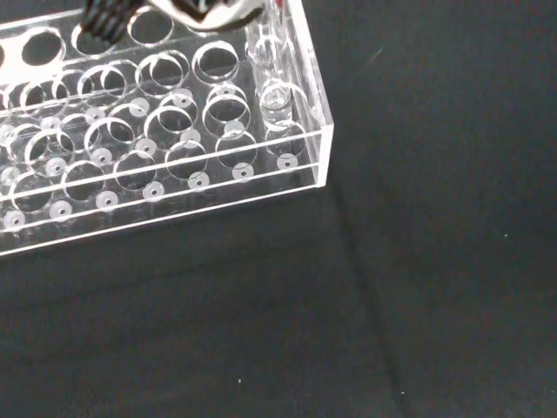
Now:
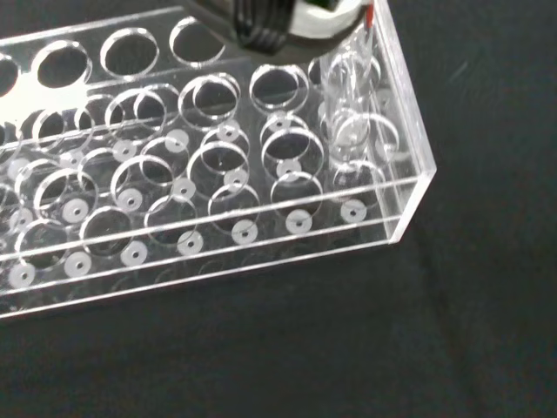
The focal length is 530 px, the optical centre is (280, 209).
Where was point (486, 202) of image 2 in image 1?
[395, 151]
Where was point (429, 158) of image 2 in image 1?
[328, 115]
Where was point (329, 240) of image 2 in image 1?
[267, 185]
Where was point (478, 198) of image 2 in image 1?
[388, 149]
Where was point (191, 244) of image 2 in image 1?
[154, 192]
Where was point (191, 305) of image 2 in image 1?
[156, 241]
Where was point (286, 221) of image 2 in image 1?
[233, 171]
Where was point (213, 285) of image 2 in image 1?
[174, 224]
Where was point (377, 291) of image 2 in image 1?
[306, 225]
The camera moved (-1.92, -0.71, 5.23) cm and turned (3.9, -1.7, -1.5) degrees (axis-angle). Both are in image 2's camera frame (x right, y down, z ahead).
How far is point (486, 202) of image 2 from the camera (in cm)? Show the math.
In image 1: (395, 151)
Lens distortion: small
Without the rotation = (395, 151) rotated by (-3.9, 1.7, 1.5) degrees = (412, 190)
Parallax in x = 412 − 486 = -74 px
Pixels from centre = 412 − 280 = 132 px
Depth = (focal length × move right − pixels from centre × move ahead) / parallax = (530 × (-1.92) − 132 × 5.23) / (-74) = (-1017.6 − 690.36) / (-74) = -1707.96 / (-74) = 23.1 cm
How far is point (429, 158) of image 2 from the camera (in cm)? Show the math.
In image 1: (328, 115)
Lens distortion: small
Without the rotation = (328, 115) rotated by (-3.9, 1.7, 1.5) degrees = (345, 153)
Parallax in x = 345 − 429 = -84 px
Pixels from centre = 345 − 280 = 65 px
Depth = (focal length × move right − pixels from centre × move ahead) / parallax = (530 × (-1.92) − 65 × 5.23) / (-84) = (-1017.6 − 339.95) / (-84) = -1357.55 / (-84) = 16.2 cm
